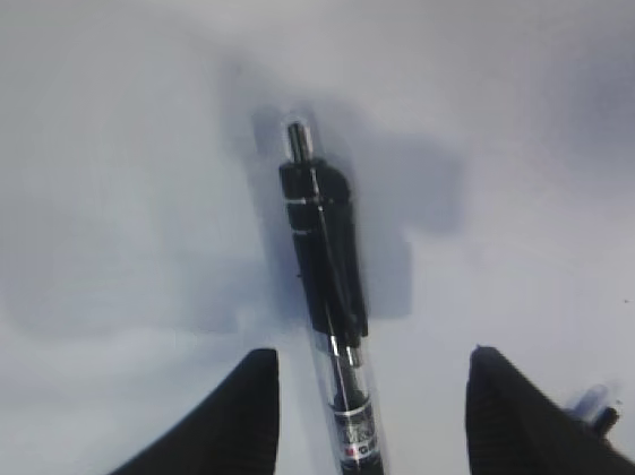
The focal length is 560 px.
Q: How far is the black pen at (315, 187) displaced vertically from the end effector's aim, in the end effector frame?
A: Up by 38 mm.
Q: Measure the sideways offset of the black pen from the jaws.
A: Left by 13 mm.
Q: Please estimate how far the black pen lies ahead of the gripper tips along its pointing axis.
A: 24 mm.
